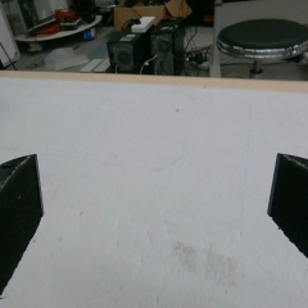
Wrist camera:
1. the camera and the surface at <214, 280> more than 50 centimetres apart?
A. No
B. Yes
A. No
